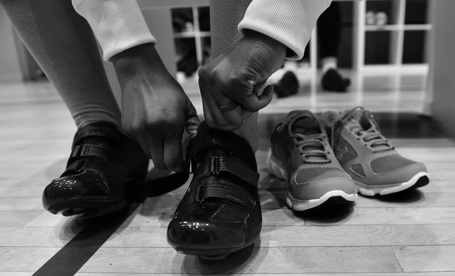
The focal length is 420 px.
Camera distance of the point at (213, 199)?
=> 52.4 centimetres or so.
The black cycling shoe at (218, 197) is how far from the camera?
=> Roughly 52.4 centimetres.
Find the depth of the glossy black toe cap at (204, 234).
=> It's roughly 47.2 centimetres from the lens.
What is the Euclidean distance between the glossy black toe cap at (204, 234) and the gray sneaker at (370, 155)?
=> Just about 35.9 centimetres.
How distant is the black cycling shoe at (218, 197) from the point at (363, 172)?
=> The distance is about 29.2 centimetres.
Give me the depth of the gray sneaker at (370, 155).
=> I'd say 70.3 centimetres.
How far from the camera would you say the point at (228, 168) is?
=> Its depth is about 54.8 centimetres.
